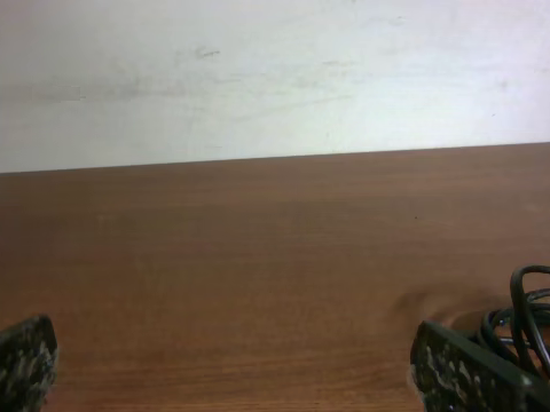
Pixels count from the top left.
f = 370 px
the spot at (x=478, y=239) range from camera - 417 mm
the spot at (x=37, y=362) to the spot at (x=45, y=353) dist - 4 mm
distance camera to the spot at (x=494, y=171) - 563 mm
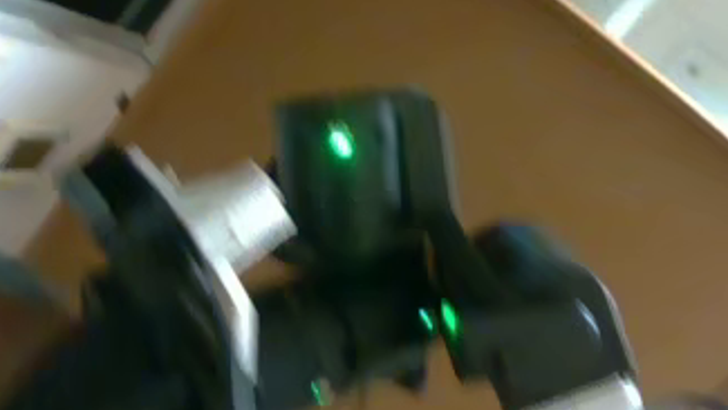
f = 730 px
the spot at (x=231, y=281) range from camera - 227 mm
the spot at (x=72, y=231) to the spot at (x=231, y=281) dist - 955 mm
distance camera to the spot at (x=104, y=209) - 217 mm
